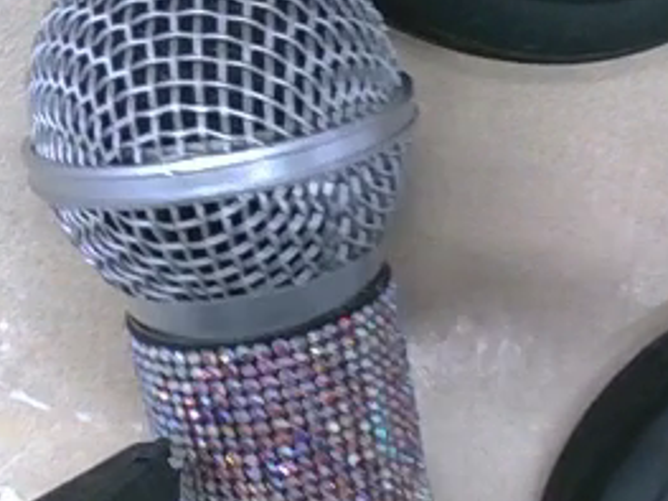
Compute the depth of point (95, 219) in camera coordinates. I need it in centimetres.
13.5 centimetres
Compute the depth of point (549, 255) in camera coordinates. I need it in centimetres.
19.0 centimetres
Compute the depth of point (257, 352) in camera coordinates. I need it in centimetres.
14.2 centimetres
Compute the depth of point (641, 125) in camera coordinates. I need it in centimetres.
18.5 centimetres
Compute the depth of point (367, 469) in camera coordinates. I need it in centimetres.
15.2 centimetres
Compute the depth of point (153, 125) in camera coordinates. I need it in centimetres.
12.8 centimetres
